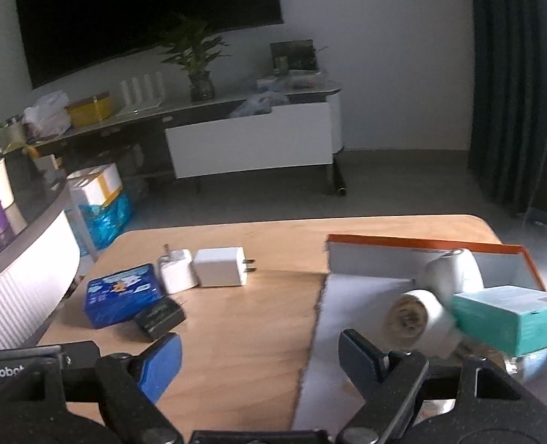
The distance between the camera and the spot at (29, 266) comes out to 53 cm.
Checking the spot at (219, 141) against the orange-rimmed grey box at (359, 296), the one with less depth is the orange-rimmed grey box at (359, 296).
The segment joining the spot at (287, 335) and the orange-rimmed grey box at (359, 296) has a length of 8 cm.
When the spot at (230, 102) and the teal bandage box at (516, 312) are compared by distance to the camera, the closer is the teal bandage box at (516, 312).
Seen from the camera, of the spot at (315, 33) and the spot at (1, 193) the further one is the spot at (315, 33).
The teal bandage box at (516, 312) lies at a distance from the spot at (219, 141) of about 110 cm.
Between the spot at (287, 335) and the spot at (450, 3), the lens is nearest to the spot at (287, 335).
